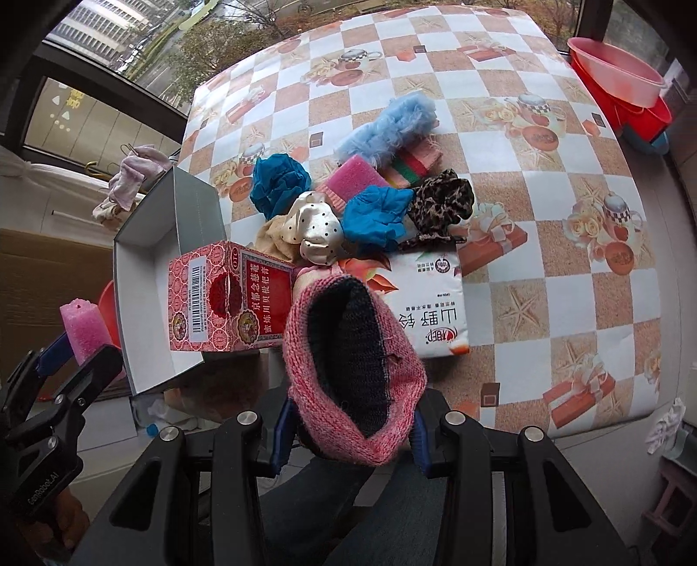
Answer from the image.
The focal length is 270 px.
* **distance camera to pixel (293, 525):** 0.278 m
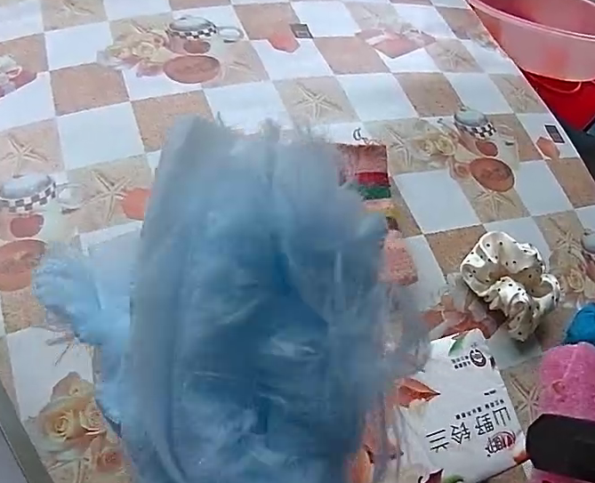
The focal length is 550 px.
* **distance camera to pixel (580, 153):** 1.478 m
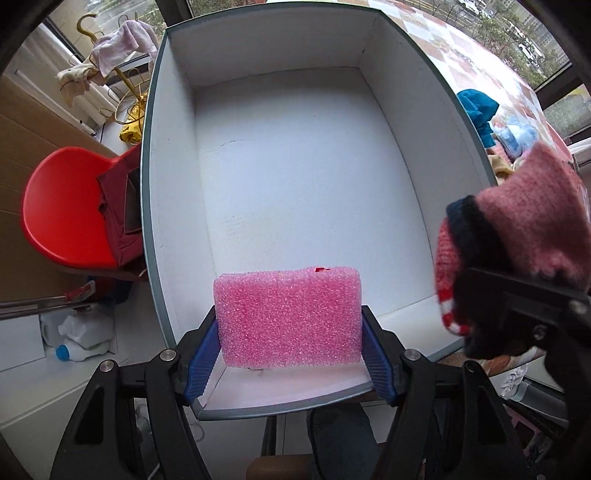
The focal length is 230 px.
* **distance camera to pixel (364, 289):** 0.182 m
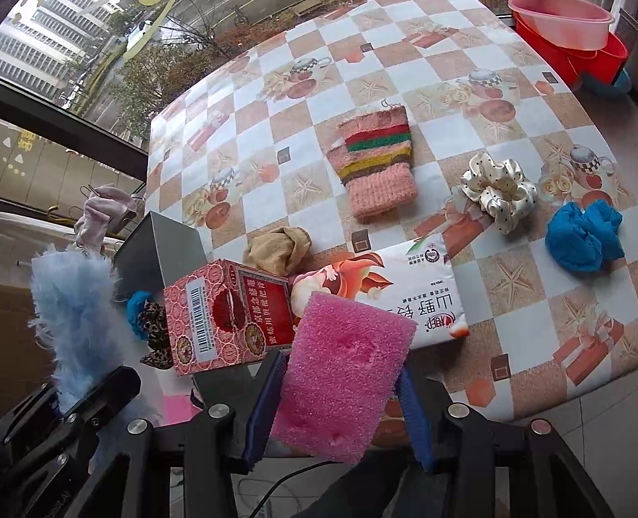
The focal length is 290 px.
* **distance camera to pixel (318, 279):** 0.260 m
